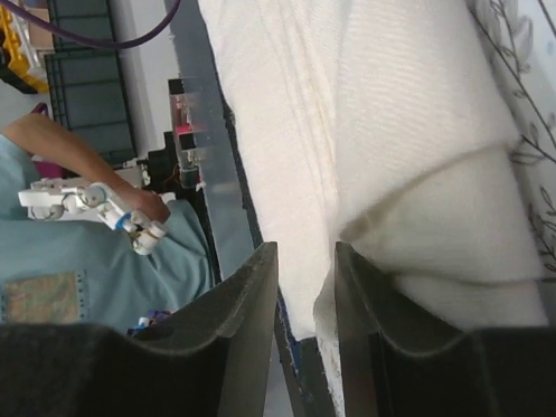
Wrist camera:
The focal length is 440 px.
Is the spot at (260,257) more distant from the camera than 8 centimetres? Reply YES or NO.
YES

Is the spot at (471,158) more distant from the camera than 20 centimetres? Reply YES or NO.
NO

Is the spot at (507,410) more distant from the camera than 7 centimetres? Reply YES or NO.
NO

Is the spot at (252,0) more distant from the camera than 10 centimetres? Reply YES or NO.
YES

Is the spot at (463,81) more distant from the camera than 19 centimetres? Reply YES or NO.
NO

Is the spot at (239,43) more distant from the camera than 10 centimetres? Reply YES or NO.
YES

